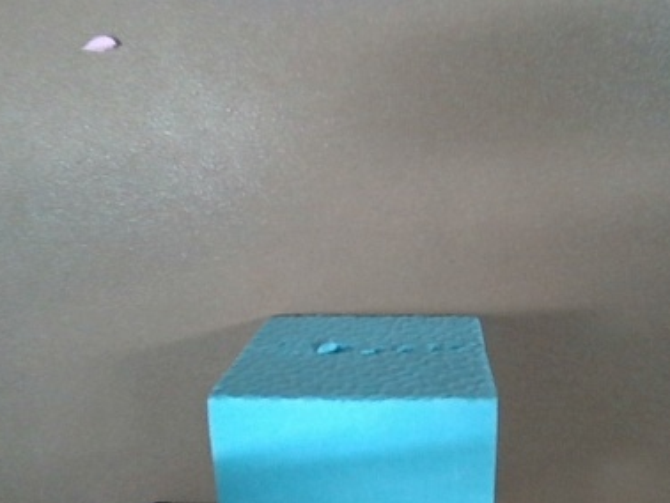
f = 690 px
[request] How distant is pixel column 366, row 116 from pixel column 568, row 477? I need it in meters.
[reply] About 0.120 meters
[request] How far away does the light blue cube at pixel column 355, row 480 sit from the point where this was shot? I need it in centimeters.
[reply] About 14.1 centimeters
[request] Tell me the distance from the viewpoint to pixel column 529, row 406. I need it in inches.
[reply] About 7.6 inches
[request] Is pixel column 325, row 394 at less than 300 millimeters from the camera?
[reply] Yes
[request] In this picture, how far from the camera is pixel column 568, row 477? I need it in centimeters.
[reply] About 19.5 centimeters
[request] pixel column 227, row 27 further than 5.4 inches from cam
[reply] Yes
